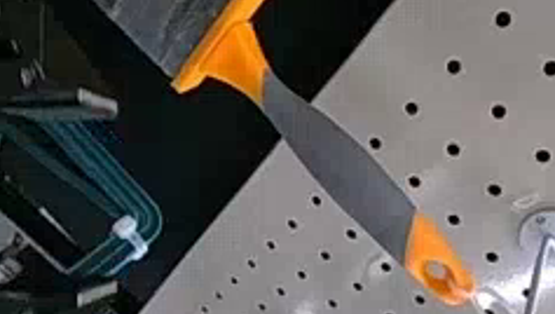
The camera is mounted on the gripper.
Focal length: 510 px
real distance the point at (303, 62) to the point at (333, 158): 12.4 centimeters
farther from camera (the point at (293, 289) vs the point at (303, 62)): The point at (293, 289)
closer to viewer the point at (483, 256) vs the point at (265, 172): The point at (483, 256)
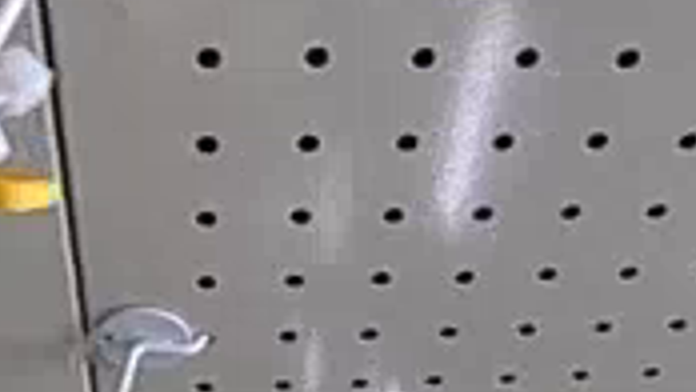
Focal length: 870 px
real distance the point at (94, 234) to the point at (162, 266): 2.6 centimeters
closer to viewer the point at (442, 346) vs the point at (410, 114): The point at (410, 114)
